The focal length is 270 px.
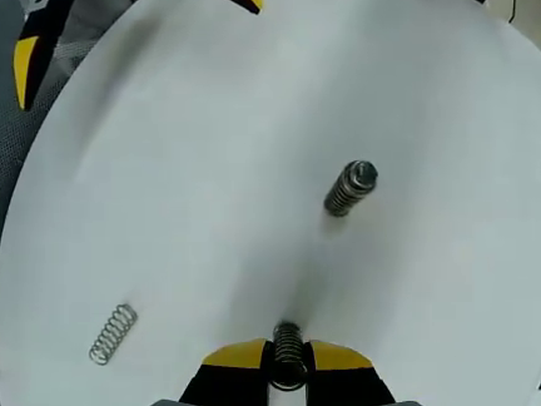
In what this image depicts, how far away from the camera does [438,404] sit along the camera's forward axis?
4.65 inches

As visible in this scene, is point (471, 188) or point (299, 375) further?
point (471, 188)

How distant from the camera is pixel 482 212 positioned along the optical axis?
14.9 cm

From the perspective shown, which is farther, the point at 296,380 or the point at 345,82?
the point at 345,82

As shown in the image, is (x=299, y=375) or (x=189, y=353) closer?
(x=299, y=375)

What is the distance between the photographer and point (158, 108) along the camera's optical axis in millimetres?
178

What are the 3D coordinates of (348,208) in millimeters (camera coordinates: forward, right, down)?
(138, 42, 3)

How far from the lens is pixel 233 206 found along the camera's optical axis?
157 mm

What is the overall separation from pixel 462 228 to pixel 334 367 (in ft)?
0.445

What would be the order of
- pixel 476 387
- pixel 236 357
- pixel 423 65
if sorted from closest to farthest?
pixel 236 357, pixel 476 387, pixel 423 65

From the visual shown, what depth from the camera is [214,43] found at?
19.1 centimetres

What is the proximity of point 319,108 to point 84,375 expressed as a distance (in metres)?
0.265

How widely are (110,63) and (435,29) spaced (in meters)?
0.324

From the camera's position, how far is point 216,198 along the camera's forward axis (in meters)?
0.159

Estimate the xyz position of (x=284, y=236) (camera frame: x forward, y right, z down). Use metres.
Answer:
(0.152, 0.008, 0.019)

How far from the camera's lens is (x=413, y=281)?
141 millimetres

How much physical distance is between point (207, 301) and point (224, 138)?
102mm

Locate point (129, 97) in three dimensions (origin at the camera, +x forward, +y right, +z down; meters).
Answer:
(0.183, -0.115, -0.089)

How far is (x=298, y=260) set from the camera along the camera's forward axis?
0.148 m

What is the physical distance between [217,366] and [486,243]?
18.9cm

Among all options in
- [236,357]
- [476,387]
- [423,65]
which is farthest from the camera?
[423,65]

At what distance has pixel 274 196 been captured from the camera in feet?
0.517

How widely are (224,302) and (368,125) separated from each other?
14.6 centimetres
